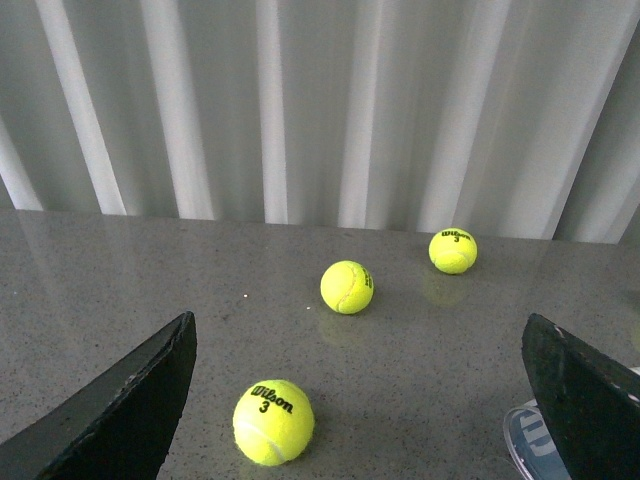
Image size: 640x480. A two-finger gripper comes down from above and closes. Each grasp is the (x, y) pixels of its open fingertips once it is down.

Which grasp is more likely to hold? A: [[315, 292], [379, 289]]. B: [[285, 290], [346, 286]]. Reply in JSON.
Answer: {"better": "A", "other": "finger_hits_object"}

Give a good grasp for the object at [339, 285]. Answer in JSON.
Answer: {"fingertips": [[317, 291], [376, 287]]}

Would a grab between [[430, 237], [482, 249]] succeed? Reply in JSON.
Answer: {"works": false, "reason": "slips"}

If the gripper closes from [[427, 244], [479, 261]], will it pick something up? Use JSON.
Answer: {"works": true}

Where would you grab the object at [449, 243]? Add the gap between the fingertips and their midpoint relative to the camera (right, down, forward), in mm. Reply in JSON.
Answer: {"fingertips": [[425, 246], [479, 260]], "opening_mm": 81, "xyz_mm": [201, 11, 604]}

